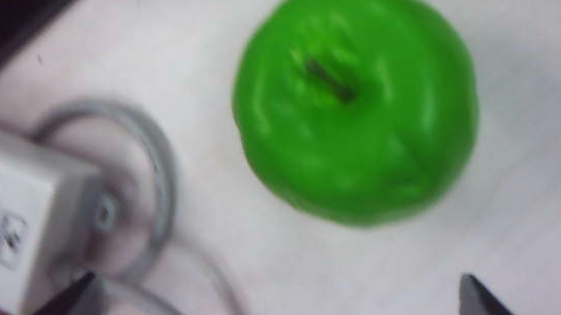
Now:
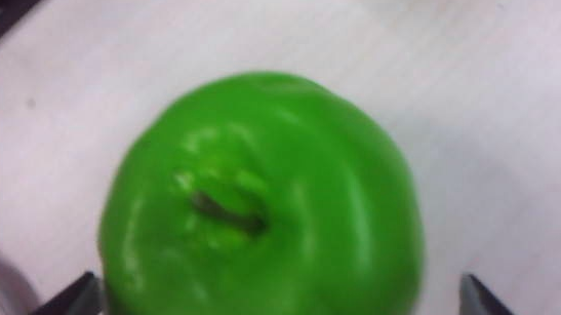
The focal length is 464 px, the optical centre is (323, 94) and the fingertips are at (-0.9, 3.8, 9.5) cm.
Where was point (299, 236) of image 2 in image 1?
[380, 94]
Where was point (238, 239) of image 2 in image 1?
[334, 102]
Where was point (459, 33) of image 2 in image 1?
out of view
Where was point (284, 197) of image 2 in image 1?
[370, 71]
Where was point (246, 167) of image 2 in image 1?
[342, 46]
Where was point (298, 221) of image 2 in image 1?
[380, 84]
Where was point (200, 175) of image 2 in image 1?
[307, 51]
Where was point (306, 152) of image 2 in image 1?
[389, 37]
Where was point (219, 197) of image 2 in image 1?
[324, 65]
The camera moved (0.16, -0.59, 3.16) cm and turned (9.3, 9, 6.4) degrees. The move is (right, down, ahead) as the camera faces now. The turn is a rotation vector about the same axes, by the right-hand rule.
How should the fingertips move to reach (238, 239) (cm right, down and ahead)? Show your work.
Match in image 1: (334, 102)
Lens distortion: small
With the camera's turn undone = (334, 102) rotated by (-9.3, -9, -6.4) degrees = (265, 181)
Parallax in y = 181 − 239 = -58 px
Pixels from centre = 181 − 94 = 87 px
Depth = (focal length × move down − pixels from centre × move ahead) / parallax = (464 × (-0.59) − 87 × 3.16) / (-58) = (-273.76 − 274.92) / (-58) = -548.68 / (-58) = 9.5 cm
Right of the camera = (x − centre x) × depth / focal length = (238 − 323) × 9.5 / 464 = -1.7 cm
Down from the camera = (y − centre y) × depth / focal length = (239 − 94) × 9.5 / 464 = 3.0 cm
Offset = (right, down, depth) − fingertips = (-1.7, 3.0, 9.5) − (-0.9, 3.8, 9.5) = (-0.8, -0.8, 0.0) cm
Between the fingers? yes
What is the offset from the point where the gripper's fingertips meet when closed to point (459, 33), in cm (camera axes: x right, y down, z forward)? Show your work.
Match in image 1: out of view, so can't triangulate
Depth by eye ≈ 17.0 cm
Right of the camera = (x − centre x) × depth / focal length = (459 − 323) × 17.0 / 464 = 5.0 cm
Down from the camera = (y − centre y) × depth / focal length = (33 − 94) × 17.0 / 464 = -2.2 cm
Offset = (right, down, depth) − fingertips = (5.0, -2.2, 17.0) − (-0.9, 3.8, 9.5) = (5.9, -6.0, 7.5) cm
Between the fingers? no
